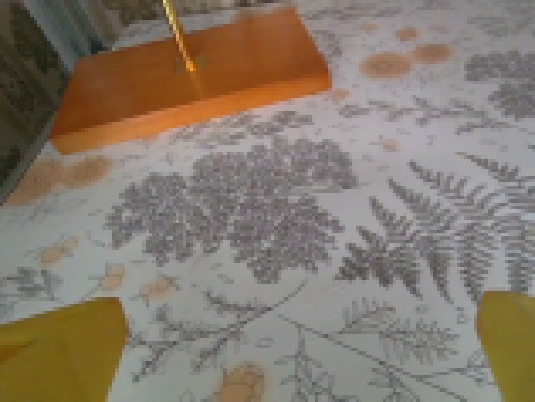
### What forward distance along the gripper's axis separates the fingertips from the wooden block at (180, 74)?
23.0 centimetres

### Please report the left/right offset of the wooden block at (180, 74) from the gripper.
left 9.6 centimetres

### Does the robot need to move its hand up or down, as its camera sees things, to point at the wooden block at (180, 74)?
up

